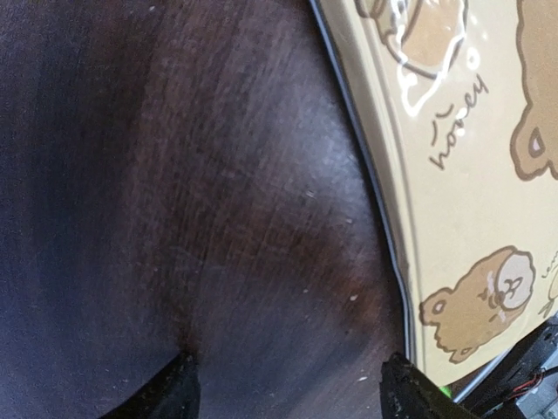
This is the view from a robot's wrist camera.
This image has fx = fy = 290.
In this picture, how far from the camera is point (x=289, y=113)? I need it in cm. It's roughly 6.4 cm from the lens.
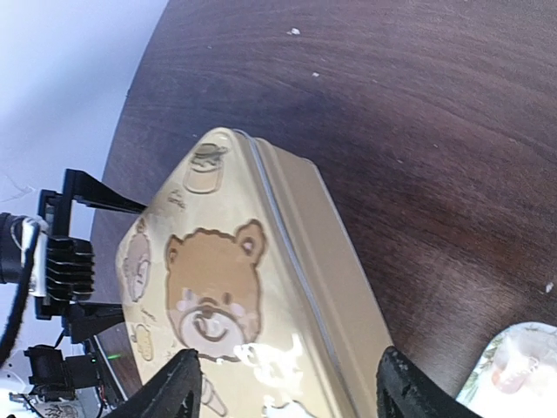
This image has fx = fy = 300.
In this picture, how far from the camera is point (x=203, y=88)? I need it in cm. It's roughly 29.0 cm from the lens.
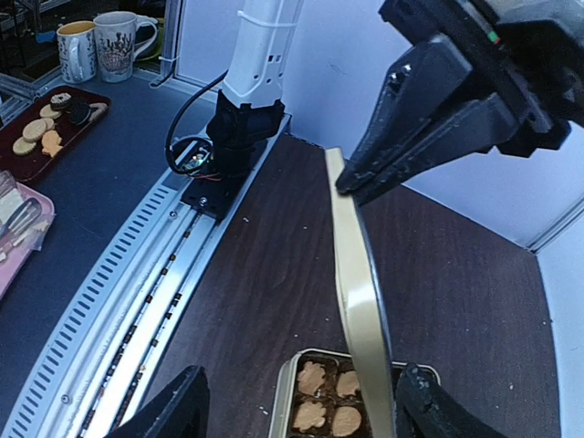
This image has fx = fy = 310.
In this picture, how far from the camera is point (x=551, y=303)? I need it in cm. It's roughly 55.1 cm from the lens.
